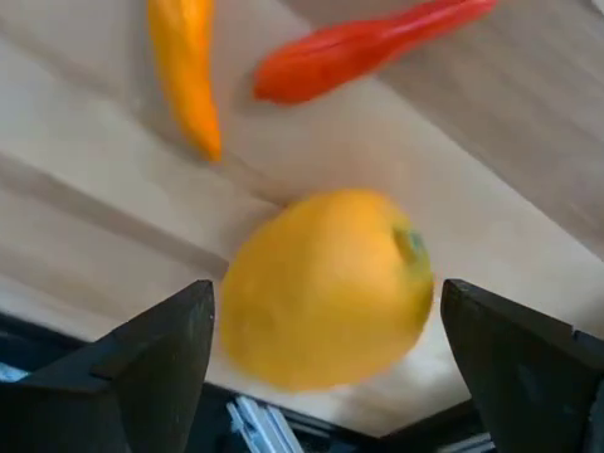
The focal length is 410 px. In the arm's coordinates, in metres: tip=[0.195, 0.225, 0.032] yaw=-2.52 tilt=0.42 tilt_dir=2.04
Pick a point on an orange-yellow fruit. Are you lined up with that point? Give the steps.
Orange-yellow fruit: pixel (327, 283)
Where the gripper would land: (336, 292)
Gap right in the image ≈ -0.002 m
Gap up in the image ≈ 0.002 m
Image right, in the arm's axes = (cos(yaw), sin(yaw)) = (cos(-2.52), sin(-2.52)) = (-0.813, -0.582)
Image up, in the arm's axes = (-sin(yaw), cos(yaw)) = (0.582, -0.813)
Move = gap right × image right + gap up × image up = -0.002 × (-0.813, -0.582) + 0.002 × (0.582, -0.813) = (0.003, 0.000) m
Target = tip + move = (0.195, 0.225) + (0.003, 0.000) = (0.198, 0.225) m
Length of the move = √(0.003² + 0.000²) = 0.003 m
Lined up (within 0.02 m)? 0.003 < 0.02, so yes
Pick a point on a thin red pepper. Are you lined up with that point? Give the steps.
Thin red pepper: pixel (344, 50)
Where the gripper would land: (336, 292)
Gap right in the image ≈ -0.002 m
Gap up in the image ≈ 0.054 m
Image right, in the arm's axes = (cos(yaw), sin(yaw)) = (cos(-2.52), sin(-2.52)) = (-0.813, -0.582)
Image up, in the arm's axes = (-sin(yaw), cos(yaw)) = (0.582, -0.813)
Move = gap right × image right + gap up × image up = -0.002 × (-0.813, -0.582) + 0.054 × (0.582, -0.813) = (0.033, -0.043) m
Target = tip + move = (0.195, 0.225) + (0.033, -0.043) = (0.228, 0.182) m
Length of the move = √(0.033² + (-0.043)²) = 0.054 m
Lined up (within 0.02 m)? 0.054 ≥ 0.02, so no
